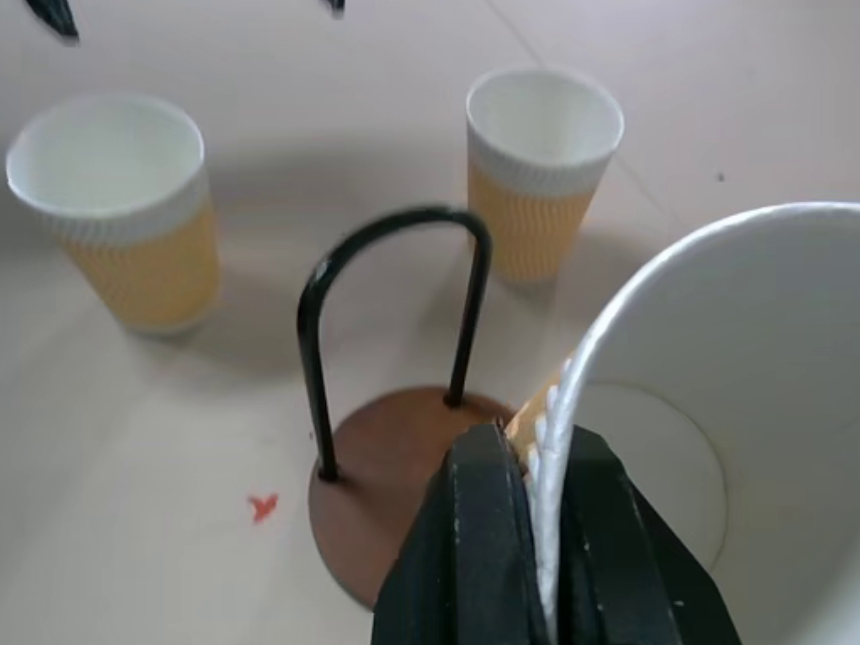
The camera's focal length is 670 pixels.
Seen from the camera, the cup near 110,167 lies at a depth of 28.4 cm.
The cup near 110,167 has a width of 6.7 cm.
